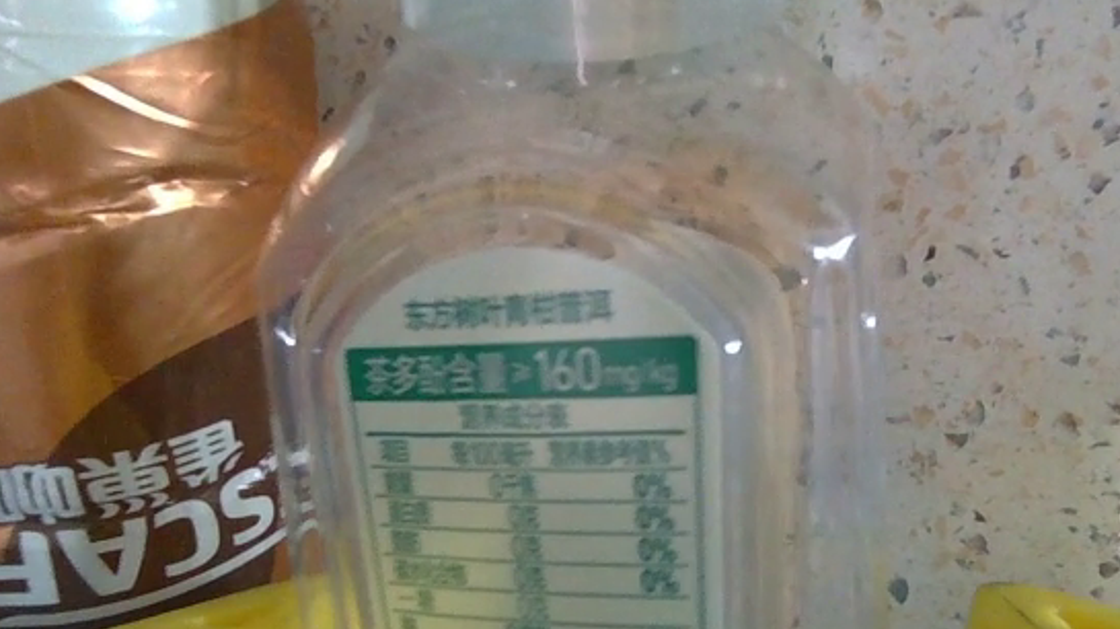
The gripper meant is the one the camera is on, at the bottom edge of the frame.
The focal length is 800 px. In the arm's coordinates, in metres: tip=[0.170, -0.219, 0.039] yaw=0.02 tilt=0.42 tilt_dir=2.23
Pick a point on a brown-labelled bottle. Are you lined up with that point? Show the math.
Brown-labelled bottle: at (136, 348)
Spot straight below the gripper: (708, 530)
Error right in the picture ≈ -0.051 m
Error up in the picture ≈ 0.033 m
Picture right, in the arm's axes = (cos(yaw), sin(yaw)) = (cos(0.02), sin(0.02)) = (1.000, 0.020)
Picture up, in the arm's axes = (-sin(yaw), cos(yaw)) = (-0.020, 1.000)
Move = error right × picture right + error up × picture up = -0.051 × (1.000, 0.020) + 0.033 × (-0.020, 1.000) = (-0.052, 0.032) m
Goal = tip + move = (0.170, -0.219) + (-0.052, 0.032) = (0.118, -0.187) m
Length of the move = √((-0.052)² + 0.032²) = 0.061 m
Lined up (within 0.02 m)? 0.061 ≥ 0.02, so no
